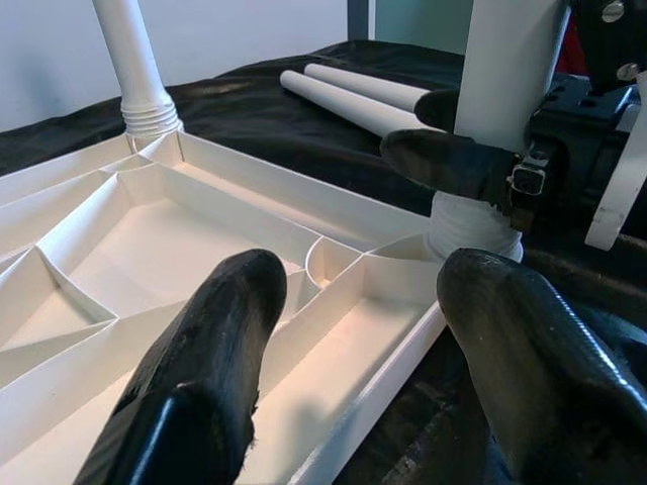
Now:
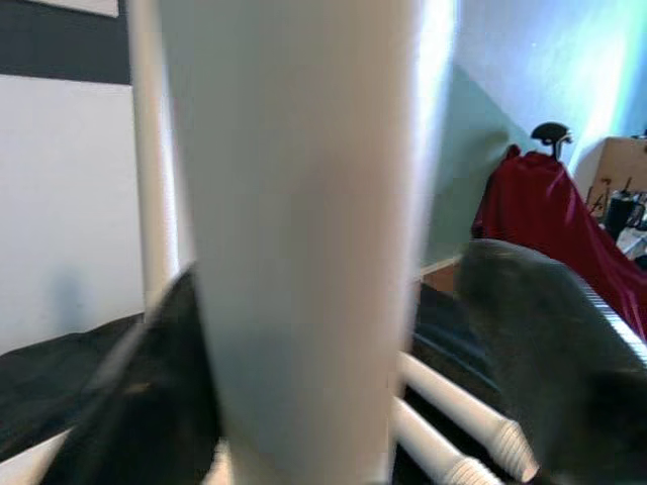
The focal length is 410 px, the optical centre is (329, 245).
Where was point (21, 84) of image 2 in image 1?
out of view
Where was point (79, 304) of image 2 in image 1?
[44, 74]
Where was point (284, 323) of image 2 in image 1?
out of view
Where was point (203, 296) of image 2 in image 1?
moved
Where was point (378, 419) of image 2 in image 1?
moved
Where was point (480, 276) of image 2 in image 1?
on the gripper
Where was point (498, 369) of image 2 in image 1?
on the gripper
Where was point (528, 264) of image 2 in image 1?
on the gripper
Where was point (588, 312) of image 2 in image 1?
on the gripper
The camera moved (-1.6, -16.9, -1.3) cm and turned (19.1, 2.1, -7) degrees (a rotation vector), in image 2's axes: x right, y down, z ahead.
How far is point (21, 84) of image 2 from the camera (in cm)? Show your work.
In image 1: out of view, so can't triangulate
Estimated depth ≈ 47.2 cm
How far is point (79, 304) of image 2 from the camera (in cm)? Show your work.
In image 1: (44, 74)
Lens distortion: too large to triangulate
Estimated depth ≈ 56.9 cm
